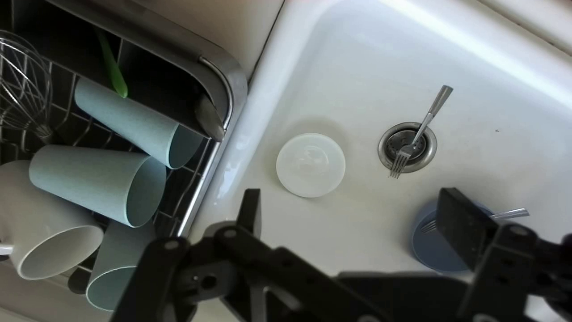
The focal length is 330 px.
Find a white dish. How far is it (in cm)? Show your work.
Position in the image: (310, 165)
Edges: (275, 165), (345, 165)
Size in pixels = 345 - 275 = 70 px
True size ≈ 13.8 cm
Distance = focal length × true size / size in pixels = 330 × 13.8 / 70 = 65.1 cm
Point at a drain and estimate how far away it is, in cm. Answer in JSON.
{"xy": [396, 141], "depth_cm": 65.8}
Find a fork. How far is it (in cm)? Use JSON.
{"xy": [511, 214], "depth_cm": 61.8}
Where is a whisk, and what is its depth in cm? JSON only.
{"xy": [42, 129], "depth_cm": 43.7}
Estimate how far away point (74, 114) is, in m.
0.45
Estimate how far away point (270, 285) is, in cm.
8.7
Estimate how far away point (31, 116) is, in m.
0.45
